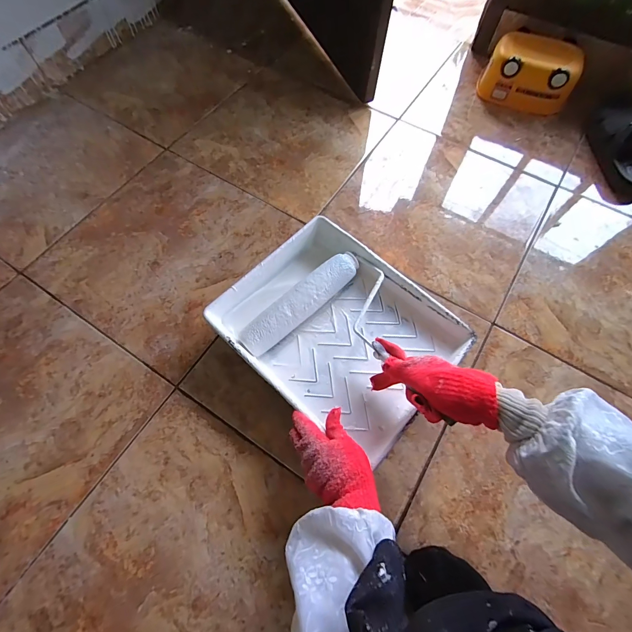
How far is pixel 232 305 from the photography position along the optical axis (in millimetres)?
550

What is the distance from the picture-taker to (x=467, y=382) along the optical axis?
380 mm

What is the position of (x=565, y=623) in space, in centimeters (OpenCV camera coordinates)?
(33.0, 40.7, 43.1)

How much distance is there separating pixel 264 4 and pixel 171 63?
13.81 inches

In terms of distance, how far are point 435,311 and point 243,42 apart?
0.96 m

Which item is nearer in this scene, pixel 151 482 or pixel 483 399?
pixel 483 399

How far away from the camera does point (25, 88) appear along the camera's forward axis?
798 millimetres

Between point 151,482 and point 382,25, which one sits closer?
point 151,482

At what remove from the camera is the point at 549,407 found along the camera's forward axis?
35.1 centimetres

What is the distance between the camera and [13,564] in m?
0.45

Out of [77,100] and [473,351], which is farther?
[77,100]

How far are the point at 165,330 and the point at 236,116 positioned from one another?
573 mm

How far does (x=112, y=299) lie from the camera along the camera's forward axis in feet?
2.00

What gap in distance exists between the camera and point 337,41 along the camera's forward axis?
842 millimetres

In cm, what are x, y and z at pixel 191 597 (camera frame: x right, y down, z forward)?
(-16.7, 37.8, 43.6)

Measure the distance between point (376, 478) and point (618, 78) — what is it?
1.05 m

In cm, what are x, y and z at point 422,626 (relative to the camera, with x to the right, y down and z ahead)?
(6.3, 18.3, 19.2)

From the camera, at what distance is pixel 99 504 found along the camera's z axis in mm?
476

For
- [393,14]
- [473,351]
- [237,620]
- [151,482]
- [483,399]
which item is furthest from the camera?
[393,14]

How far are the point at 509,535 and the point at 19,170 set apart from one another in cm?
117.6

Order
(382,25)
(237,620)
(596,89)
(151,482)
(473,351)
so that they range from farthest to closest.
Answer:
1. (596,89)
2. (382,25)
3. (473,351)
4. (151,482)
5. (237,620)

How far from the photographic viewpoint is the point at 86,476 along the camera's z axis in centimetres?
49.0

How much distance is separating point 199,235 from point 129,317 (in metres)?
0.21
